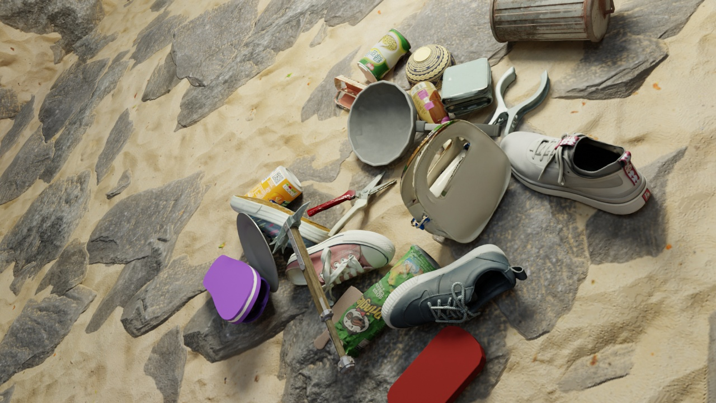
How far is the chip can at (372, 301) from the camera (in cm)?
90.0
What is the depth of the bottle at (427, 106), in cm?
105.4
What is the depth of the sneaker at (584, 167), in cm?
83.6
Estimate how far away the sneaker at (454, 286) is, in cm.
82.5
